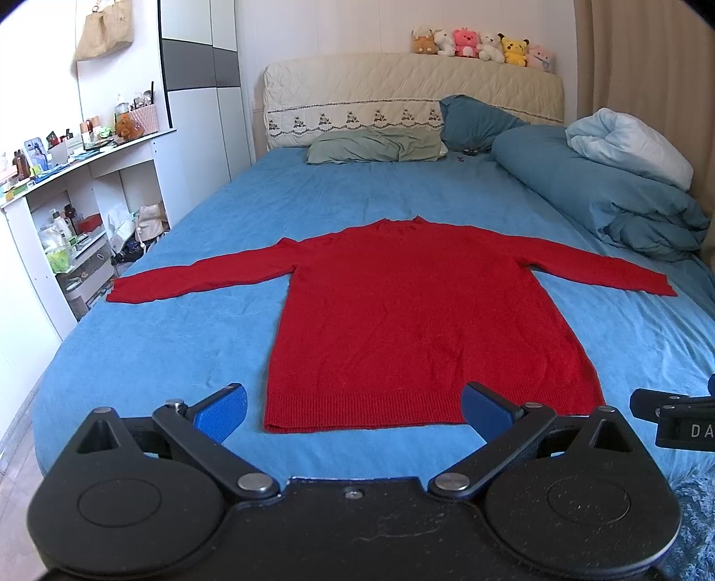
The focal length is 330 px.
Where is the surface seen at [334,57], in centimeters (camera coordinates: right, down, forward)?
(-13.0, -144.0, 147.7)

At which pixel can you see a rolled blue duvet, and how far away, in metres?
[625, 196], 0.602 metres

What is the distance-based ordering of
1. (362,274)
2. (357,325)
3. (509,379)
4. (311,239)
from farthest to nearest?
(311,239), (362,274), (357,325), (509,379)

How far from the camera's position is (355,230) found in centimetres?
75.6

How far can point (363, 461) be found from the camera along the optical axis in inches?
12.19

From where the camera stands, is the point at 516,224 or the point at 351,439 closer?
the point at 351,439

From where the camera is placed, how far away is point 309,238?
733 millimetres

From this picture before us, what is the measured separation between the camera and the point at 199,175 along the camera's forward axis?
1.284 m

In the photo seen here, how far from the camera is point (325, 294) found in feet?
1.796

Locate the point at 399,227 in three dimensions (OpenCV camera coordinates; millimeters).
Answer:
(100, -197, 760)

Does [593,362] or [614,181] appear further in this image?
[614,181]

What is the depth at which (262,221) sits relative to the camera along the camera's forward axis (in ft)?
2.803

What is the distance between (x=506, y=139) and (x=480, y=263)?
918 mm

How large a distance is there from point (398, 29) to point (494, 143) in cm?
95.1

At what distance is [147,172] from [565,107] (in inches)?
87.92

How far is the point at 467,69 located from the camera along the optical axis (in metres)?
1.428

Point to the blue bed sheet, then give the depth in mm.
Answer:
[169,358], 437 mm

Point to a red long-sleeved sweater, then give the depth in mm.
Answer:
(411, 321), 483 mm

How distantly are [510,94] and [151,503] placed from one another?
2.126m

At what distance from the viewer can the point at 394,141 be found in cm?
138.5
